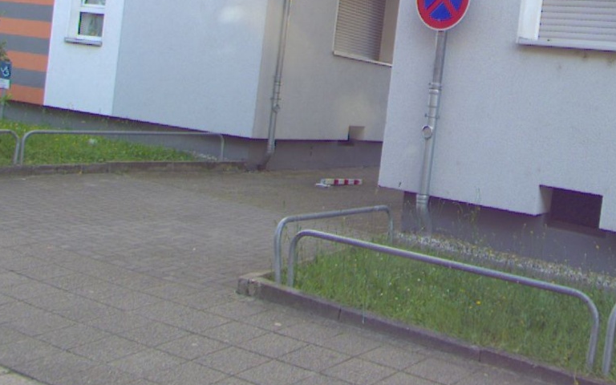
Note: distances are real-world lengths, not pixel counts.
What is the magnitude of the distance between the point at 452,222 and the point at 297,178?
5354mm

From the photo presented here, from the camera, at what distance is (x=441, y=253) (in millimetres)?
6787

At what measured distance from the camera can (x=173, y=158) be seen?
1170 centimetres

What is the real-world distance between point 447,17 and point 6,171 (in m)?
5.57

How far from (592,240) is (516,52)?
169cm

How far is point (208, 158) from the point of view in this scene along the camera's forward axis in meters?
12.7

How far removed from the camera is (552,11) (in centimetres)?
674

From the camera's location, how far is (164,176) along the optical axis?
10985 millimetres

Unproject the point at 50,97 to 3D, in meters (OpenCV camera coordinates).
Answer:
(-4.37, -1.62, 14.68)

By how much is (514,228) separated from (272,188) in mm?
4654

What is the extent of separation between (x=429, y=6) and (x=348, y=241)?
2.25 metres

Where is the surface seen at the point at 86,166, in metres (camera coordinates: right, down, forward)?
(-2.69, -0.34, 10.51)

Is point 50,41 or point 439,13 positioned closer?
point 439,13

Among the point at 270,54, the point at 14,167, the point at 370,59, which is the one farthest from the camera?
the point at 370,59

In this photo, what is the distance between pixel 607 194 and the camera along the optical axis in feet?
20.2

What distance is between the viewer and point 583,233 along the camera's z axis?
657 cm

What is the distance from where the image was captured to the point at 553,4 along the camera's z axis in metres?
6.71

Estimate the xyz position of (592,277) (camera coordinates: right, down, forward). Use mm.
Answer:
(2324, 687, 6264)

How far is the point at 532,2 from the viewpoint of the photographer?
6.67 meters

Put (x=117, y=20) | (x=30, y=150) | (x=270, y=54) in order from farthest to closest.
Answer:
(x=117, y=20) → (x=270, y=54) → (x=30, y=150)

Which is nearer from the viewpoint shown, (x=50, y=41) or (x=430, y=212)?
(x=430, y=212)

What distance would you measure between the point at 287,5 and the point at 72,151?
12.0 ft

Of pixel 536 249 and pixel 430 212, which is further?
pixel 430 212
